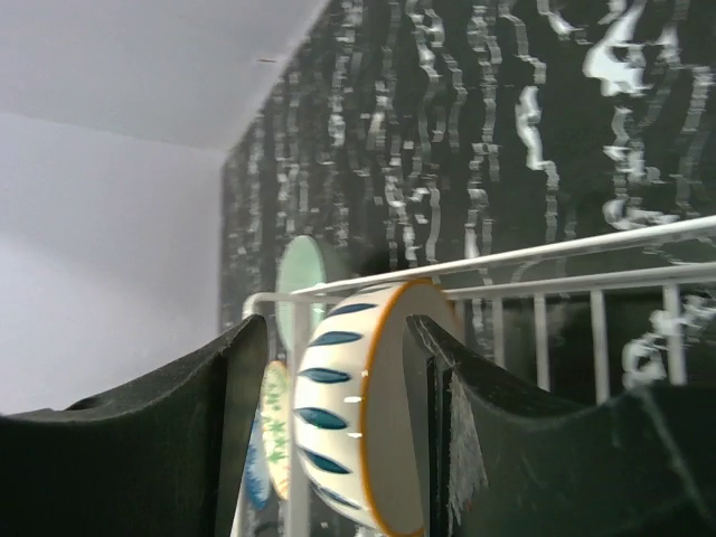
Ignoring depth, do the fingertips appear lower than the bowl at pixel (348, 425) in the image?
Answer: No
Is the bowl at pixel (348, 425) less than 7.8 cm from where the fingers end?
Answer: Yes
